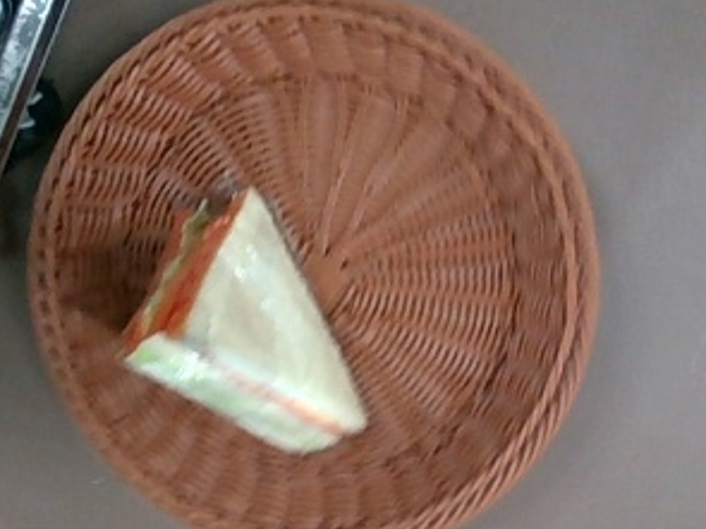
Please tell me whether the basket near x=491, y=283 or the sandwich near x=240, y=331 is farther from the camera.
basket
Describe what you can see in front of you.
A round, reddish-brown woven basket sits on a plain grey-brown surface, with a wedge of what looks like a sandwich lying left of its centre. The wedge has pale bread-like faces with orange and green layers between them. Part of a metallic and black object shows in the top left corner.
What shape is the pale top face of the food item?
It is roughly triangular.
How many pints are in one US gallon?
8 pints
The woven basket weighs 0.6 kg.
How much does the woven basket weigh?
0.6 kg
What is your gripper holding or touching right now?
No gripper contact with the food or the basket can be seen.
